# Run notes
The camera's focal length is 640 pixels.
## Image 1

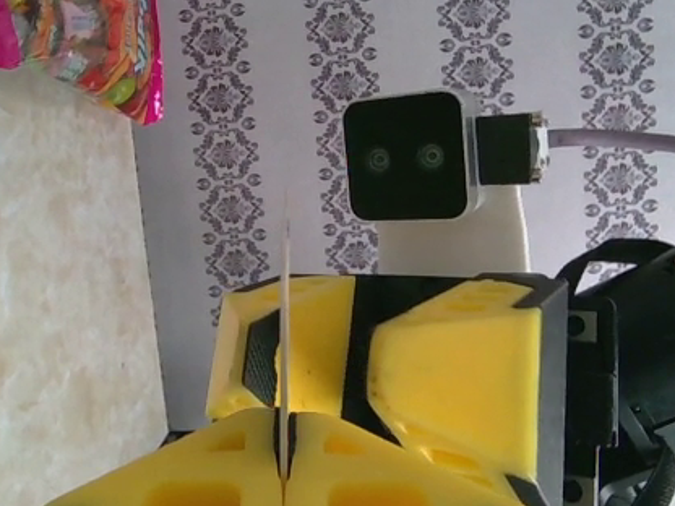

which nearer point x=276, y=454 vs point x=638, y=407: point x=276, y=454
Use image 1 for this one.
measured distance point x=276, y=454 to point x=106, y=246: 18.7 inches
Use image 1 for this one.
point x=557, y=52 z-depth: 25.1 inches
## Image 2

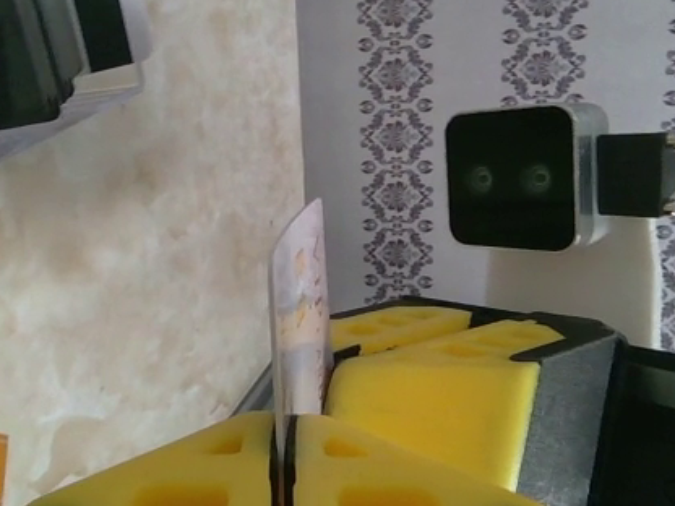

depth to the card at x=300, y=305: 3.7 inches
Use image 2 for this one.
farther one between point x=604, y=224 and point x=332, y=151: point x=332, y=151
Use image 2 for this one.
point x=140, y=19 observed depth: 6.8 inches
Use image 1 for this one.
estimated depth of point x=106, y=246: 20.2 inches
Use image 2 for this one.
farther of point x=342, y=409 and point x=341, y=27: point x=341, y=27
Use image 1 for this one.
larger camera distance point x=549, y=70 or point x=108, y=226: point x=549, y=70
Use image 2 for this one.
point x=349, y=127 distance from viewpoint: 24.9 inches
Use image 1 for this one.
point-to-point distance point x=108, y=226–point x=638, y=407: 16.3 inches
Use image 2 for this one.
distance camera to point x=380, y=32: 23.7 inches
